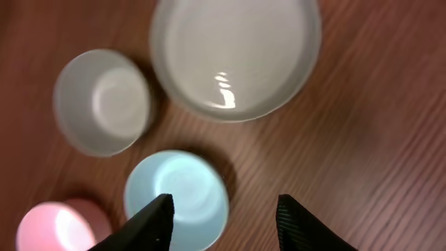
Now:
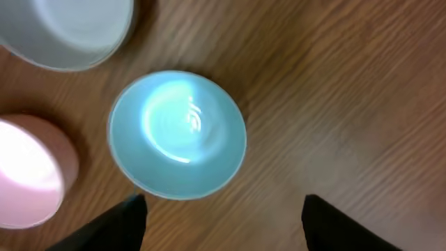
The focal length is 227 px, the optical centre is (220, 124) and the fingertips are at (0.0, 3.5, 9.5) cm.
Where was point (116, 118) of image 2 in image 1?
[131, 186]
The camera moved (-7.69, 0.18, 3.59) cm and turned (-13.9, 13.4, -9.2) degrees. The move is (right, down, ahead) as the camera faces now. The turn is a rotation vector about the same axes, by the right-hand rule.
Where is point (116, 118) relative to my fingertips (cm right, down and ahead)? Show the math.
In image 1: (131, 186)
Lens distortion: small
With the camera's turn undone = (131, 186) rotated by (13.9, -13.4, 9.2) degrees = (61, 113)
Shift in x = 61 - 116 = -55 px
Pixels from centre = 61 - 220 = -159 px
Depth = (focal length * move right - pixels from centre * move ahead) / shift = (227 * (-7.69) - (-159) * 3.59) / (-55) = (-1745.63 - (-570.81)) / (-55) = -1174.82 / (-55) = 21.4 cm
Right of the camera ≈ -10.0 cm
Down from the camera ≈ -0.5 cm
From the fingertips = (right, down, depth) - fingertips = (-10.0, -0.5, 21.4) - (0.0, 3.5, 9.5) = (-10.0, -4.0, 11.9) cm
Would the fingertips close on that exact spot? no
